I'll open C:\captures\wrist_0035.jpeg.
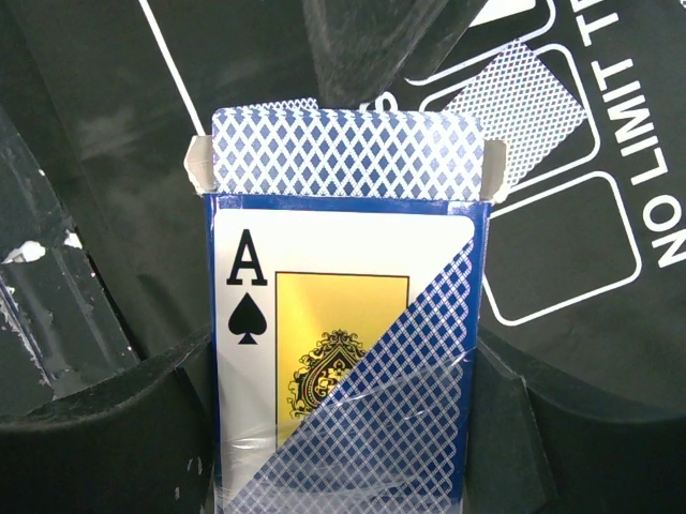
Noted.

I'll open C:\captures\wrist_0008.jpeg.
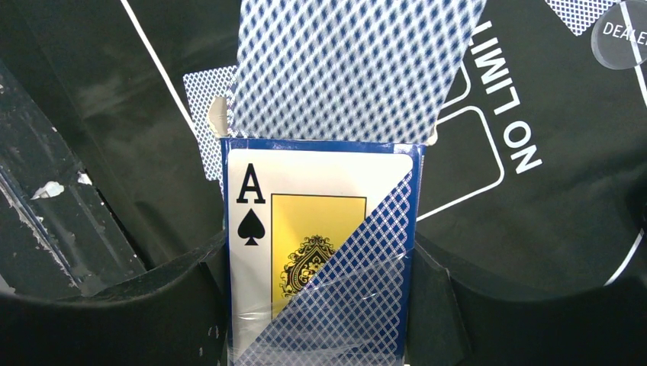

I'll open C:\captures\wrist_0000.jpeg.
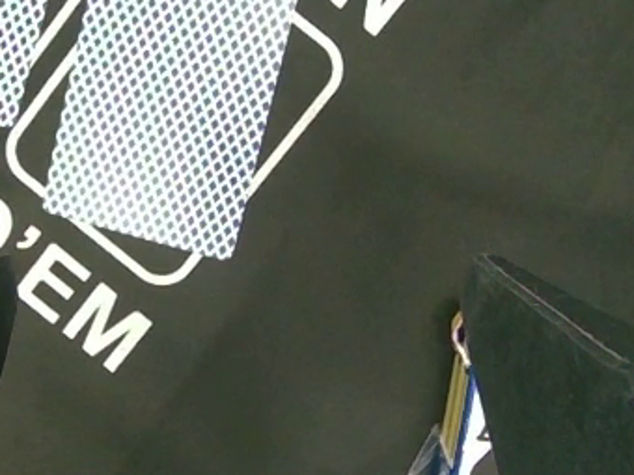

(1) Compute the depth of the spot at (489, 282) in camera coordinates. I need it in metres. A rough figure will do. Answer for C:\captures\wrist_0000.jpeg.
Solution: around 0.14 meters
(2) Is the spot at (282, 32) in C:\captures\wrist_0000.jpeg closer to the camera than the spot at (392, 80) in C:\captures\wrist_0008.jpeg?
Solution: no
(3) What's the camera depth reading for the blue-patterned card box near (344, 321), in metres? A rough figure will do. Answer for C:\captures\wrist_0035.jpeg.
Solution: around 0.11 meters
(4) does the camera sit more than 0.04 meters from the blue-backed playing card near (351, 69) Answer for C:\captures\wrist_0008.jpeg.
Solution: yes
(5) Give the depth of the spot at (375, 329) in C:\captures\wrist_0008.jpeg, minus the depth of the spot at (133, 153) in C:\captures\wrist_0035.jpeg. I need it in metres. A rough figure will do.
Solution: -0.18 meters
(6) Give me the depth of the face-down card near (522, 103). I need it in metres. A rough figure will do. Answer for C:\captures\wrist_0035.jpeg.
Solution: around 0.27 meters
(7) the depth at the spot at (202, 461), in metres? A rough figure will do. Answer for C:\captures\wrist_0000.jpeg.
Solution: around 0.27 meters
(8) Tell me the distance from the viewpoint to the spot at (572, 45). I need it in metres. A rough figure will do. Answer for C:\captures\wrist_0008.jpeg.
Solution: around 0.26 meters
